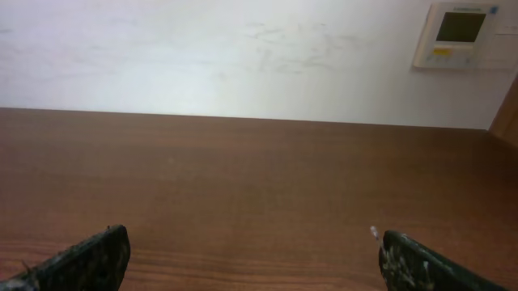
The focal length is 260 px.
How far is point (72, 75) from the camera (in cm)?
58.7
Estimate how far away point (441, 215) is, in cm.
36.1
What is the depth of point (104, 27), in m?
0.541
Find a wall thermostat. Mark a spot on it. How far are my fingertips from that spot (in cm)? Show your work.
Where the fingertips would meet: at (256, 240), depth: about 9.5 cm
Wall thermostat: at (464, 32), depth: about 54.9 cm
Forward = object depth - fingertip depth = 54.9 - 9.5 = 45.4 cm
Right of the fingertips: about 43.8 cm
Down from the fingertips: about -27.1 cm
Total distance = sqrt(forward^2 + right^2 + down^2) = sqrt(45.4^2 + 43.8^2 + (-27.1)^2) = 68.7 cm
